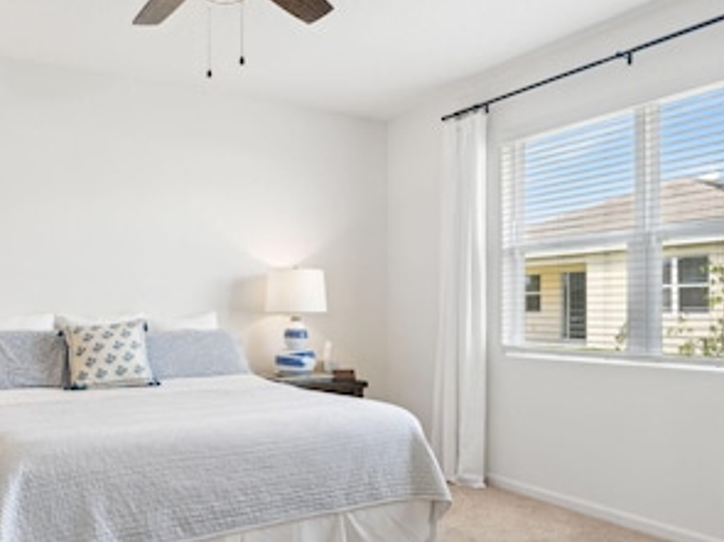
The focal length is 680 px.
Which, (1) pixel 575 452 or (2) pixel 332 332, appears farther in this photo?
(2) pixel 332 332

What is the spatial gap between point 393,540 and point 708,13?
2.72 metres

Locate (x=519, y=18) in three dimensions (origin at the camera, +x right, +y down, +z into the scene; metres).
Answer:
(0.75, -1.25, 3.58)

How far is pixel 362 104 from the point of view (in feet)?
16.0

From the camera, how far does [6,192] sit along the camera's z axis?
3.67 m

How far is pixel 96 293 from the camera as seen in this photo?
393 cm

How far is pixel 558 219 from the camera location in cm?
410

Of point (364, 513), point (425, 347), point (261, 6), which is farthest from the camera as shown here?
point (425, 347)

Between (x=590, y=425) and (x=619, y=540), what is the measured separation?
2.07 feet

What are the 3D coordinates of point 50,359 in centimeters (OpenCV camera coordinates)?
(-167, 47, 339)

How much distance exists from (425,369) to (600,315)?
1.34 metres

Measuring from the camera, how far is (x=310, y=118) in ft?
16.2

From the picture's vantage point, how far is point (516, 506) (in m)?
3.82

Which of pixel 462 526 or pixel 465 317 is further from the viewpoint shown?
pixel 465 317

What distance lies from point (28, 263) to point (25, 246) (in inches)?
4.0

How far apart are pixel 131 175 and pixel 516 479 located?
2.99 meters

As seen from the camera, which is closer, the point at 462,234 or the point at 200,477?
the point at 200,477

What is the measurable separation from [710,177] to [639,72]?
65cm

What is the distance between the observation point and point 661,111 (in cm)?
360

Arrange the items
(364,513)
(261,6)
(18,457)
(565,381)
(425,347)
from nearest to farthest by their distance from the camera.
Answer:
(18,457), (364,513), (261,6), (565,381), (425,347)

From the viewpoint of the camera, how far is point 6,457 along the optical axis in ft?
6.28

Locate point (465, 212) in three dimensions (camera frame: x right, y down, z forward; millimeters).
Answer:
(616, -358, 4405)

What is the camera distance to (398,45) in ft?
12.6
